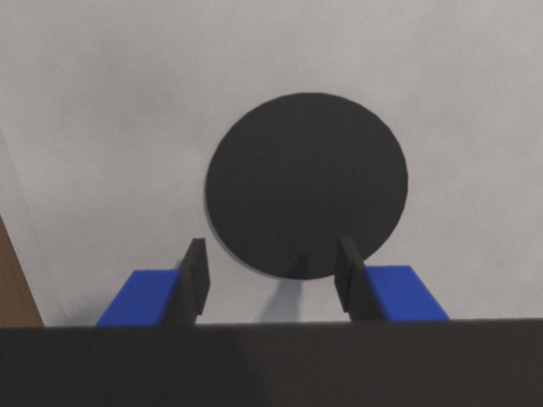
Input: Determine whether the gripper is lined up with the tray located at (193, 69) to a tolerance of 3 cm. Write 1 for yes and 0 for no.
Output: 0
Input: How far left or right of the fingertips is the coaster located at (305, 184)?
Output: 1.5 cm right
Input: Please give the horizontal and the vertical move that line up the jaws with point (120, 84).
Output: 5.8 cm left and 6.3 cm up
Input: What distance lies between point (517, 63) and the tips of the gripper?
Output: about 11.7 cm
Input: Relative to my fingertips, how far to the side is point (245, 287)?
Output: 1.3 cm left
